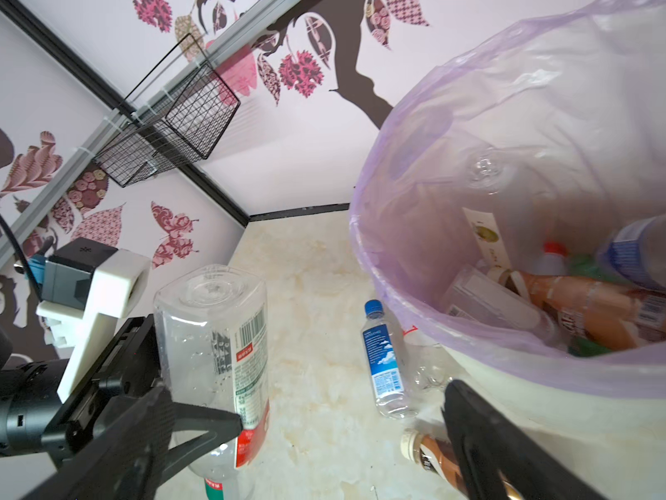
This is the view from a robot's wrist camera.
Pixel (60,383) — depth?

It's 17.7 cm away.

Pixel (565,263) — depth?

It's 39.1 cm away.

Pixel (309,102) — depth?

It's 54.5 cm away.

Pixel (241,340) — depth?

It's 17.2 cm away.

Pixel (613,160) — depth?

It's 29.1 cm away.

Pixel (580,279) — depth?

It's 30.6 cm away.

